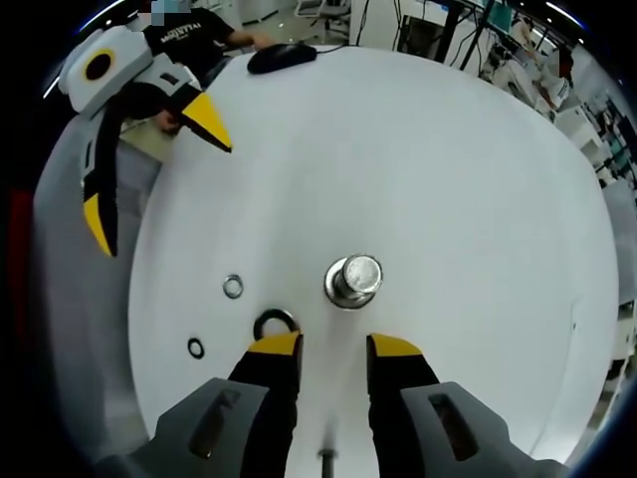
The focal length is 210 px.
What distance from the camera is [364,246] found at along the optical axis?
6.29 inches

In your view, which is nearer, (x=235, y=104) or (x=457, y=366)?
(x=457, y=366)

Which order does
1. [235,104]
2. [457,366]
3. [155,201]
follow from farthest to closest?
[235,104] → [155,201] → [457,366]

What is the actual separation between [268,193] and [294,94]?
14.9 centimetres

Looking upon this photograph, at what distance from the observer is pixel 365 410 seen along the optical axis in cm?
12.5

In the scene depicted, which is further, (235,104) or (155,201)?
(235,104)

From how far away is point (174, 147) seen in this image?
20.2 centimetres

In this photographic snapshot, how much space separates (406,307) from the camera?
0.147 meters

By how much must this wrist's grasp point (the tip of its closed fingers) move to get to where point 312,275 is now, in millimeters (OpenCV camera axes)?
(-14, -38, 30)

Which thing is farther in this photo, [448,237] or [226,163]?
[226,163]

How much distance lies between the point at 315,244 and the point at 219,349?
11.7 cm

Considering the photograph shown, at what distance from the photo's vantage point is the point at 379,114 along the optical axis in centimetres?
19.9

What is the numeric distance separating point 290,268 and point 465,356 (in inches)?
6.56

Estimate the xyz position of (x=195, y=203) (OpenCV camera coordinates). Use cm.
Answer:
(-12.8, -3.9, 17.6)

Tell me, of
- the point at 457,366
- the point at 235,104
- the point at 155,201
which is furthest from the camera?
the point at 235,104

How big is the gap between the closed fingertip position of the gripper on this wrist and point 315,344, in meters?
0.023

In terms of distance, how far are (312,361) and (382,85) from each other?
0.321 meters

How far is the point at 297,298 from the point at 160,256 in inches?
5.76

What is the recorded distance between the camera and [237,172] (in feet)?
0.599

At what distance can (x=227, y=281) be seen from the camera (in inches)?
6.12

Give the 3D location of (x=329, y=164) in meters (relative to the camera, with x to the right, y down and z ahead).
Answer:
(0.004, -0.071, 0.181)

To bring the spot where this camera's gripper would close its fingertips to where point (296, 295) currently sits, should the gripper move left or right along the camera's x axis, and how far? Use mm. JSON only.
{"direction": "left", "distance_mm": 26}

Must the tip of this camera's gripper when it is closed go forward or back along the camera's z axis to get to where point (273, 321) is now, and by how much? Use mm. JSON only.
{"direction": "forward", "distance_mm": 21}

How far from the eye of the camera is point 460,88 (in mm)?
225

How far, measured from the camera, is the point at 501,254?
0.504ft

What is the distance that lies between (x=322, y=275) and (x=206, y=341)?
11.4 cm

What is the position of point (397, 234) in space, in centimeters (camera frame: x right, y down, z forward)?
(5.7, -0.7, 16.2)
